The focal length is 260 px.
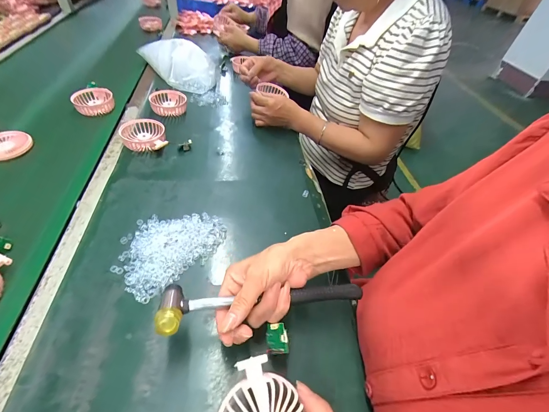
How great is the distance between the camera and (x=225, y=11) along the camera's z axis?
1015 millimetres

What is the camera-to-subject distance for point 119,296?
34.9 cm

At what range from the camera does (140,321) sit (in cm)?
33.4

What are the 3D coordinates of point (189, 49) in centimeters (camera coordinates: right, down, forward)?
(-25.3, -46.5, 77.4)

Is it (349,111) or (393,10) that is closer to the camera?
(393,10)

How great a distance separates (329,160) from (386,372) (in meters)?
0.556

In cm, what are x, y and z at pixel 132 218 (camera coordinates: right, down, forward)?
(-23.5, 2.1, 43.0)

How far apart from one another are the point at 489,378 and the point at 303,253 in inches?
7.54

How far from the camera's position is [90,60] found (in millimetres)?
1047

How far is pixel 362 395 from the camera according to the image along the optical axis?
11.99 inches

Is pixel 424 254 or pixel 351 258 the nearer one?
pixel 424 254

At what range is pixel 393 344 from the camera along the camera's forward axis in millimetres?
264

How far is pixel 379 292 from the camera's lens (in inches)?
12.83

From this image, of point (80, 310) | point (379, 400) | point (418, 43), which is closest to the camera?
point (379, 400)

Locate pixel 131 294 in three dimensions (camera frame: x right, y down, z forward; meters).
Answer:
(-0.194, 0.120, 0.352)

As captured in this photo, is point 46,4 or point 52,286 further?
point 46,4

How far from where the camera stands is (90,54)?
1.040m

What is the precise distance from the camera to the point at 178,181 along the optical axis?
50.9 cm

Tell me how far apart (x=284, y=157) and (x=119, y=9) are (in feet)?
3.896

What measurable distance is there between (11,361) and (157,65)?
2.497ft

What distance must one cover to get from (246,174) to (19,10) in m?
1.225

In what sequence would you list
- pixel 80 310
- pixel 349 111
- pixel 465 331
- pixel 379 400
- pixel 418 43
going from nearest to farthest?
1. pixel 465 331
2. pixel 379 400
3. pixel 80 310
4. pixel 418 43
5. pixel 349 111

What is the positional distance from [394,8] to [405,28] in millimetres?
70
